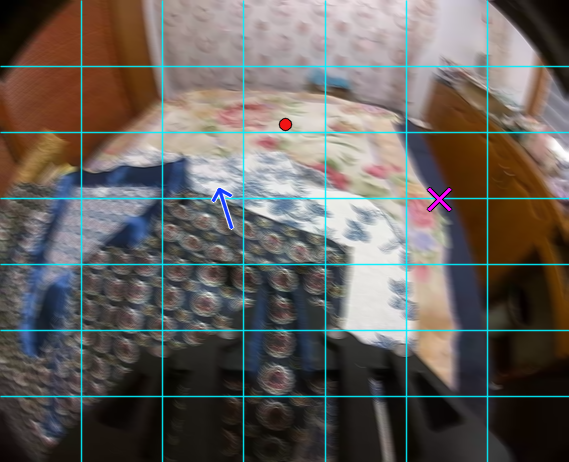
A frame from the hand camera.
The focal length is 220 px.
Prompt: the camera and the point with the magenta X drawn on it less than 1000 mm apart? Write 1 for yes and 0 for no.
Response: 1

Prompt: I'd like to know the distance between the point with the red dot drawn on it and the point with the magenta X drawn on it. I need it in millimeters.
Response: 642 mm

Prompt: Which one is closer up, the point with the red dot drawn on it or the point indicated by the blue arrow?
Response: the point indicated by the blue arrow

